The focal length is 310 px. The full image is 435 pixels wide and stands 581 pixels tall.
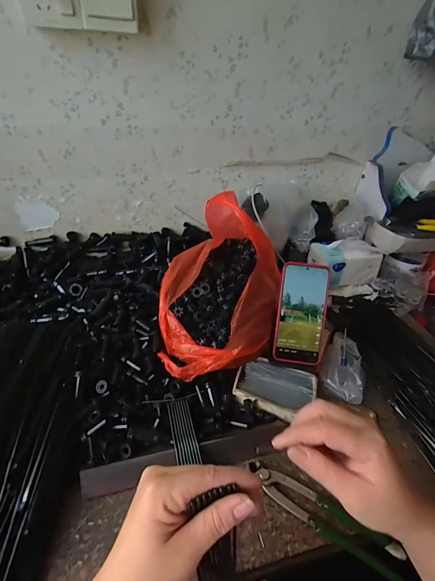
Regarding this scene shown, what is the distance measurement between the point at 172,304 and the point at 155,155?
1.174 ft

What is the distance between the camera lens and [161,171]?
701mm

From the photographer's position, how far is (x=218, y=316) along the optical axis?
52.8 centimetres

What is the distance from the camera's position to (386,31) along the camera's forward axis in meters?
0.638

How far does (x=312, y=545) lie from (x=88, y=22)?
804 mm

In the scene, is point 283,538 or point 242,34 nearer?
point 283,538

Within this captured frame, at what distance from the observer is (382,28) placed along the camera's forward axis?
63.1 cm

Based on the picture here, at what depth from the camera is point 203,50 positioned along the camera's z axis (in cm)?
58.3

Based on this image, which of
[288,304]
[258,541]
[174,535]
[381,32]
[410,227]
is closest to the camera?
[174,535]

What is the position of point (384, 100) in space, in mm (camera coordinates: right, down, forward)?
(397, -452, 734)

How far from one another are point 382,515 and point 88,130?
72.3 centimetres

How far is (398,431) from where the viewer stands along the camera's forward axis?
1.618 feet

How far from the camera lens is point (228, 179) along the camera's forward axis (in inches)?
29.65

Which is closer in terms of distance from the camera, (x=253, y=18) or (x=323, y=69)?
(x=253, y=18)

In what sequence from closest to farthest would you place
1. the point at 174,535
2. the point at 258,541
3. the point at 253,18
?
the point at 174,535 → the point at 258,541 → the point at 253,18

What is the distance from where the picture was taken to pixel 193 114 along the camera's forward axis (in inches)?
25.35

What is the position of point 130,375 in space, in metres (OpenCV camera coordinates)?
(-0.136, 0.133, 0.482)

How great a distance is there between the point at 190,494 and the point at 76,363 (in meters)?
0.320

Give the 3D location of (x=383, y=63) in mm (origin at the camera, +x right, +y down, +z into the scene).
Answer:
(365, -498, 679)

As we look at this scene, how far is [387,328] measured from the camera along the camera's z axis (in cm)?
63.3

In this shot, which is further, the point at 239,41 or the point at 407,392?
the point at 239,41

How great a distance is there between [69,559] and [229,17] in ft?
2.792

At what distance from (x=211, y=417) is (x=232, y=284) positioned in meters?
0.226
